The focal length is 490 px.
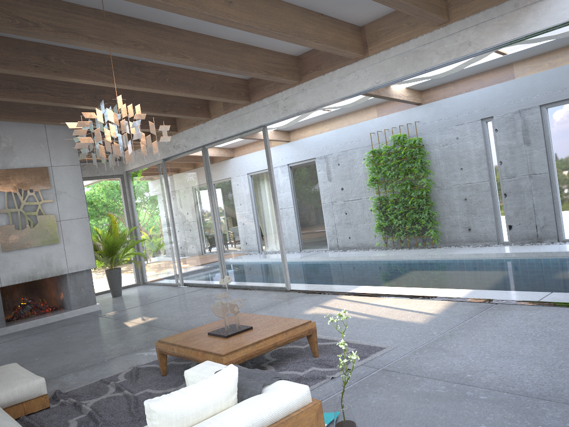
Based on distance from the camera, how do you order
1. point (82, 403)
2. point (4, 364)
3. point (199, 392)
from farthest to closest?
1. point (4, 364)
2. point (82, 403)
3. point (199, 392)

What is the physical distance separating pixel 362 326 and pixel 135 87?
4.31 meters

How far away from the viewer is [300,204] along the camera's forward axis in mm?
13718

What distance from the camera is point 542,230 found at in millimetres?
9034

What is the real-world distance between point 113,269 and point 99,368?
212 inches

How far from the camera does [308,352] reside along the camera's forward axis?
4.69 metres

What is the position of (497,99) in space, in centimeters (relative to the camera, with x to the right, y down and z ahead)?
(403, -216, 934)

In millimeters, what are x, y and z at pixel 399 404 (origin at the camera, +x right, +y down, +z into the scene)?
(769, 1280, 3303)

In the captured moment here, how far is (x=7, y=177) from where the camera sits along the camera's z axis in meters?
8.17

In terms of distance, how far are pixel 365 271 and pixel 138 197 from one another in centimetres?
561

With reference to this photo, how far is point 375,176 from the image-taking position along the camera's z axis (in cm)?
1129

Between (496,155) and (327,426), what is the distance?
25.8 ft

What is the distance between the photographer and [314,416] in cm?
249

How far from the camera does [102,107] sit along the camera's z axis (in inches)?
153

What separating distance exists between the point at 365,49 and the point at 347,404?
15.6 ft

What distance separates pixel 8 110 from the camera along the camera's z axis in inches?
305

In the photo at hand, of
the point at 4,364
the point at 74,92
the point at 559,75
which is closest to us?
the point at 4,364

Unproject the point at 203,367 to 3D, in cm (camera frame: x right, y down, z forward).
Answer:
(-50, 95, 304)

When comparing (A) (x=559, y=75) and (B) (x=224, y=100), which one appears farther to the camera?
(A) (x=559, y=75)

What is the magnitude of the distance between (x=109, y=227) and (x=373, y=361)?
8.09 meters

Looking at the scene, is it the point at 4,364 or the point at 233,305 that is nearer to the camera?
the point at 233,305

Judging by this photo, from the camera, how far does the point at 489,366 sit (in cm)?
372

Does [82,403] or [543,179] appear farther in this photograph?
[543,179]
